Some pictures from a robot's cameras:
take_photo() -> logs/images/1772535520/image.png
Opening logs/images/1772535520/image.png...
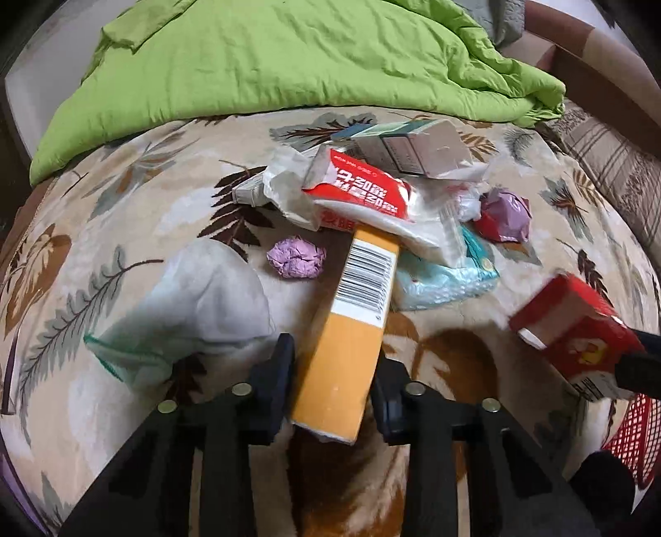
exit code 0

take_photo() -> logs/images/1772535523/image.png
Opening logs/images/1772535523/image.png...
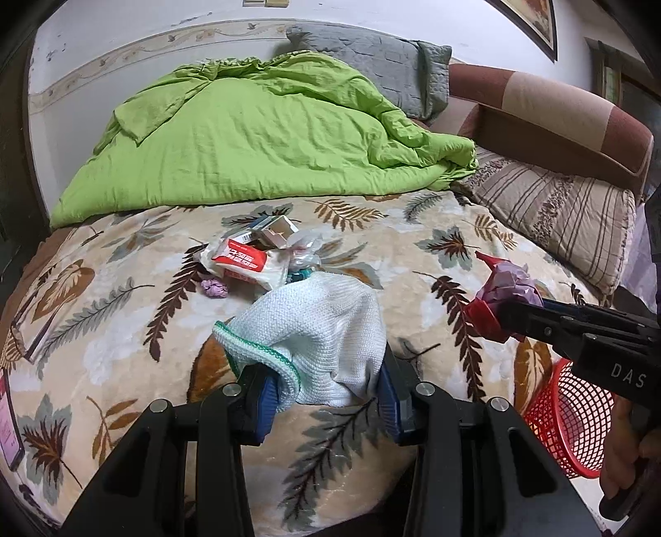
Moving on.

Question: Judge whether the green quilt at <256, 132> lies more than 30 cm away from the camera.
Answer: yes

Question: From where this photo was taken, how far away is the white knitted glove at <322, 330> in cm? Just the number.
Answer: 9

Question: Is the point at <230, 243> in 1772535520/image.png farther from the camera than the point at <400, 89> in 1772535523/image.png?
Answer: no

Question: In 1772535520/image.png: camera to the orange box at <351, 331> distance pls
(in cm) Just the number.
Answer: 10

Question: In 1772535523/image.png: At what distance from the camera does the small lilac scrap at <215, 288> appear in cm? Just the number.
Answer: 30

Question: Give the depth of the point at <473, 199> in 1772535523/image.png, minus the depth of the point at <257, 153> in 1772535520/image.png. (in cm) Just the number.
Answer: 39

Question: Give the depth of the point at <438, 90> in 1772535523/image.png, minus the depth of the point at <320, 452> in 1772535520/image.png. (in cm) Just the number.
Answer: 64

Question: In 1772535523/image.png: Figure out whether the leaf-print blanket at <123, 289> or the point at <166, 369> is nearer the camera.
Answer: point at <166, 369>

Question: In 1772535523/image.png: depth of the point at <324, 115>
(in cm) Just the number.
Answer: 63

